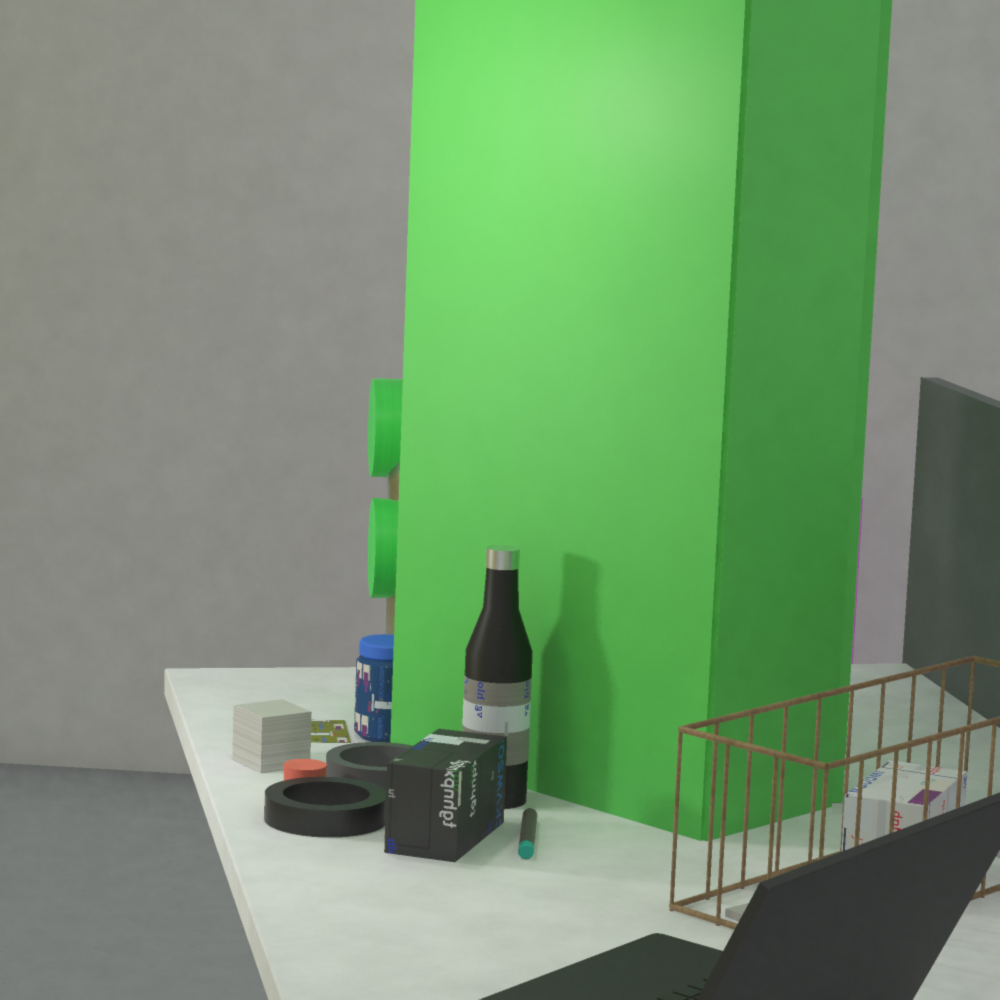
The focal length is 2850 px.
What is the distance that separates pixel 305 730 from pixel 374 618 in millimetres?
3317

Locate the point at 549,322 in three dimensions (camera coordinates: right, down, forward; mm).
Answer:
(44, -158, 2525)

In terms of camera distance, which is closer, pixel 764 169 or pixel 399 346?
pixel 764 169

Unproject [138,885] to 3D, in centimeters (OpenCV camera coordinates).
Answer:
(-66.9, 71.4, 526.7)

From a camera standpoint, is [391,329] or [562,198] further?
[391,329]

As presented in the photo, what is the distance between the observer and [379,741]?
8.992ft

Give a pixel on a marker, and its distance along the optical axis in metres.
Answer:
(527, 833), 2.413 metres

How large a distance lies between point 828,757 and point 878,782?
0.713ft

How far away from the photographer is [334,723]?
2806 mm

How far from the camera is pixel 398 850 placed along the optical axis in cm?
238.1

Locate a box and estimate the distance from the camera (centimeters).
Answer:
[445,794], 236.0 centimeters

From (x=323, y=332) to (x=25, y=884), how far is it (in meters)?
1.323

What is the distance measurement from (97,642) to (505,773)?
3.630 meters

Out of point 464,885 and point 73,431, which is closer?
point 464,885

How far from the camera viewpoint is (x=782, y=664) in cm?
249.8

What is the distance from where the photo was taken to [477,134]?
2.566 meters

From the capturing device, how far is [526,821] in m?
2.450

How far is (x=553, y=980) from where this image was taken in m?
2.053

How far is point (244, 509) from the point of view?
593.5 cm
